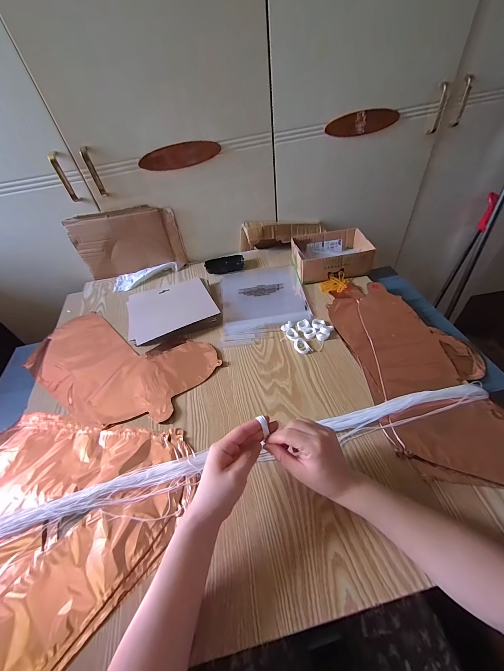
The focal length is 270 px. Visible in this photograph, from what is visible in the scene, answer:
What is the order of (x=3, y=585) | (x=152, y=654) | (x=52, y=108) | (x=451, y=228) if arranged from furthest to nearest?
(x=451, y=228) > (x=52, y=108) > (x=3, y=585) > (x=152, y=654)

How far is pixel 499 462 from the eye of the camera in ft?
1.284

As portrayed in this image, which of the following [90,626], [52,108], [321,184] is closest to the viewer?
[90,626]

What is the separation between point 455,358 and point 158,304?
0.660m

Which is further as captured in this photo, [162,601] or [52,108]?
[52,108]

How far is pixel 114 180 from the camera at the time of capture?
654 mm

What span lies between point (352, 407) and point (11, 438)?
24.30 inches

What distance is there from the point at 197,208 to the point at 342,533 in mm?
775

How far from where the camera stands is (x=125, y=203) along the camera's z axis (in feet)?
2.283

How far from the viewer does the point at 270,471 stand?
407 mm

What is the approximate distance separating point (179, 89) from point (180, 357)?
0.577 meters

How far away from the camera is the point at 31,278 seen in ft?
3.224

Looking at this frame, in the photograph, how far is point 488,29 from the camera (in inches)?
30.48

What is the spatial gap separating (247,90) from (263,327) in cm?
53.3

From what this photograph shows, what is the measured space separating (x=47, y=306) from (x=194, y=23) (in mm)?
974

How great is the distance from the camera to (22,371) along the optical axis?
0.637 meters

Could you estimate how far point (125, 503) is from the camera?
1.283 feet

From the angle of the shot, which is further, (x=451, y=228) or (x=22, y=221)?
(x=451, y=228)

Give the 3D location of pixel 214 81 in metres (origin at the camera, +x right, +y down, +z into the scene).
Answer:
(-0.080, -0.551, 0.584)

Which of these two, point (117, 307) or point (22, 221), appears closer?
point (117, 307)

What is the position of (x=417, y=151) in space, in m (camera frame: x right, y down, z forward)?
(0.485, -0.537, 0.787)

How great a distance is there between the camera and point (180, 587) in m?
0.276

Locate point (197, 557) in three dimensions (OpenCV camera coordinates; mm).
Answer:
(-60, 243, 294)
